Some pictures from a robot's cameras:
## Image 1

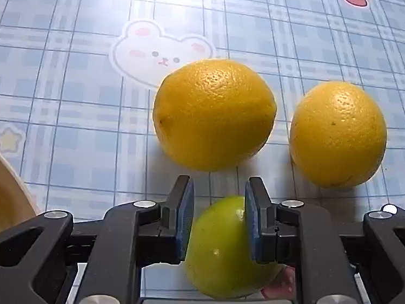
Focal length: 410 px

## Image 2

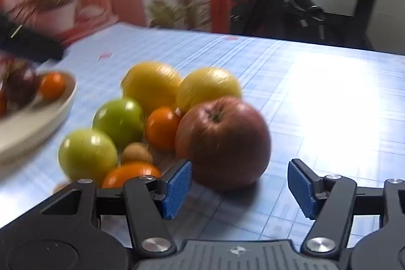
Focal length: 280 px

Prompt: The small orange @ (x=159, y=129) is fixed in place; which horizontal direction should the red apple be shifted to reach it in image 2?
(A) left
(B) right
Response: (A) left

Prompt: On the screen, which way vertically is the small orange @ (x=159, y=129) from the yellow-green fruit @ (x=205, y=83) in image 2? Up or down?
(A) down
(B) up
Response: (A) down

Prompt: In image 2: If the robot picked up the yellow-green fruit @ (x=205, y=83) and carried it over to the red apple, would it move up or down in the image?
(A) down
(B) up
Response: (A) down

